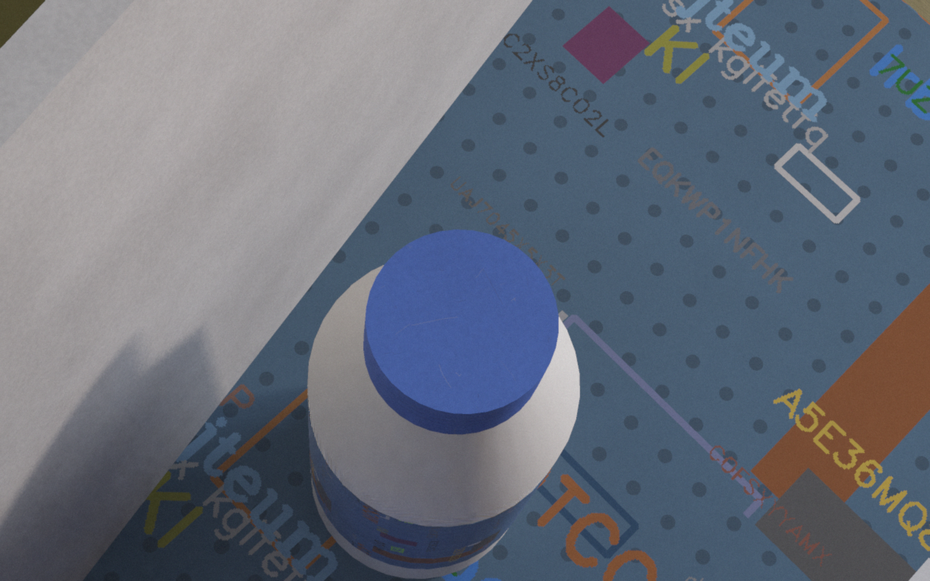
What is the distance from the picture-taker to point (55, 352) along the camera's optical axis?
20.6 cm

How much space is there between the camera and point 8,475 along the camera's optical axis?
0.220 m

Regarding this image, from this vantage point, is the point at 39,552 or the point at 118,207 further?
the point at 39,552

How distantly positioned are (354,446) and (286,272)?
76 mm

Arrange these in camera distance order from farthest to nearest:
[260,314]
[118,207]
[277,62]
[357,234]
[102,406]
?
[357,234], [260,314], [102,406], [277,62], [118,207]

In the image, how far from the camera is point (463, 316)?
0.708ft

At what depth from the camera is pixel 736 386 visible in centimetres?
33.3

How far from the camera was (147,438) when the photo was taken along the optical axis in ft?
0.924

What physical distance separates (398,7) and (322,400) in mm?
75

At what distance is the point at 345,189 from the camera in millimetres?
305

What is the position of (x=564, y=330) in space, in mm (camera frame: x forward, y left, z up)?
(250, -18, -7)

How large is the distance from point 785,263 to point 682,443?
0.177 ft

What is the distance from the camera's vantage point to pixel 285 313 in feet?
1.064

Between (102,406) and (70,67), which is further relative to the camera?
(102,406)

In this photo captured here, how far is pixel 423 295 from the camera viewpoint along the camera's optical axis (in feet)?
0.710

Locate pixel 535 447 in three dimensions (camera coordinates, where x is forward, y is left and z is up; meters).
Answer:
(0.237, -0.012, -0.026)

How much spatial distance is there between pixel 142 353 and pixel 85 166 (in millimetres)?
74
